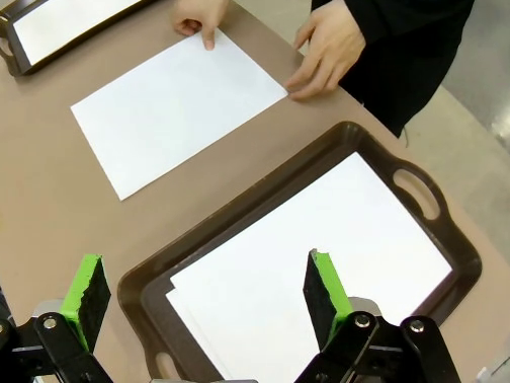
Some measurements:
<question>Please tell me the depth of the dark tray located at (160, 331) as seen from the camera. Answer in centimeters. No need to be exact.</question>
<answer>Roughly 40 centimeters.</answer>
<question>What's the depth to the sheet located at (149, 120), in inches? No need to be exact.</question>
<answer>Roughly 22 inches.</answer>
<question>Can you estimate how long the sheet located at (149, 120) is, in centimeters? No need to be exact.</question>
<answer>Roughly 29 centimeters.</answer>
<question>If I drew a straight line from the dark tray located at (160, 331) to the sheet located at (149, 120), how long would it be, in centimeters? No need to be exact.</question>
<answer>Roughly 31 centimeters.</answer>
